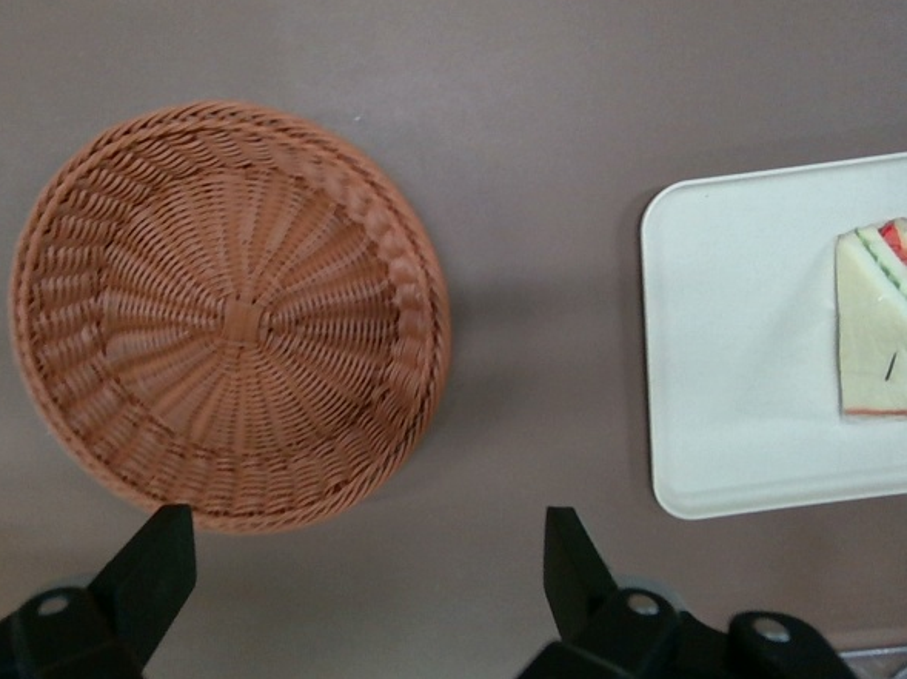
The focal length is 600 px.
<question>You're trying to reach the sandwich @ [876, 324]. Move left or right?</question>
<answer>Right.</answer>
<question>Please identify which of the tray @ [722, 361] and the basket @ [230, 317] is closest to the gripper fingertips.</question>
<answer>The basket.</answer>
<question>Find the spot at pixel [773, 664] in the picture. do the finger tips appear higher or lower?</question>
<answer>Higher.</answer>
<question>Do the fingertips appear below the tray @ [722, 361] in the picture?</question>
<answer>Yes.</answer>
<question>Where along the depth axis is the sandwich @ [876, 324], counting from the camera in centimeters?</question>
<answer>Approximately 41.4 cm.</answer>
